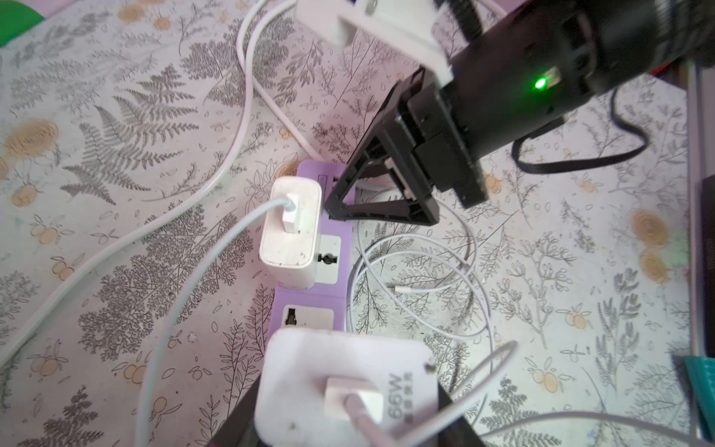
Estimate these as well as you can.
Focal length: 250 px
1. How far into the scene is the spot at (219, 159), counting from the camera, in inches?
Roughly 9 in
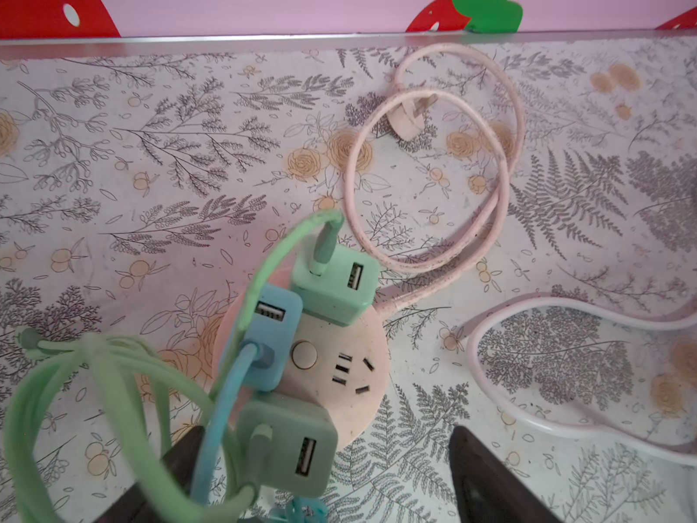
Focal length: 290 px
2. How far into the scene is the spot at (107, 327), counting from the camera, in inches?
Roughly 7 in
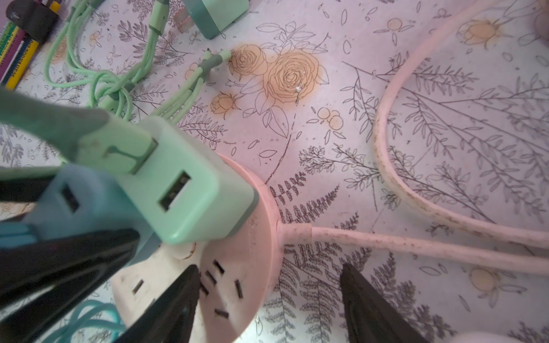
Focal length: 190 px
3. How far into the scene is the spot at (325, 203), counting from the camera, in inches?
Roughly 5 in
